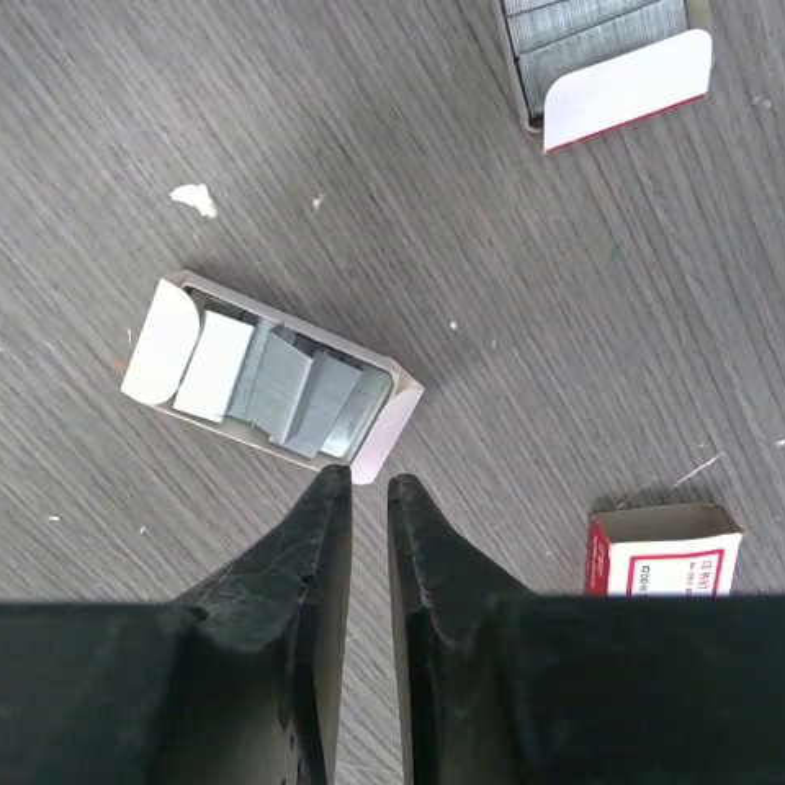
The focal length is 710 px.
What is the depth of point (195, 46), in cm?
14.5
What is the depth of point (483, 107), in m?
0.155
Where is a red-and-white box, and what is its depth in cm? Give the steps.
Pixel: (661, 548)
Endpoints: (589, 550), (736, 550)
Apparent size = 736 - 589 = 147 px
Actual size ≈ 3.9 cm
Depth = focal length * actual size / apparent size = 710 * 3.9 / 147 = 18.8 cm
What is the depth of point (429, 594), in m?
0.081
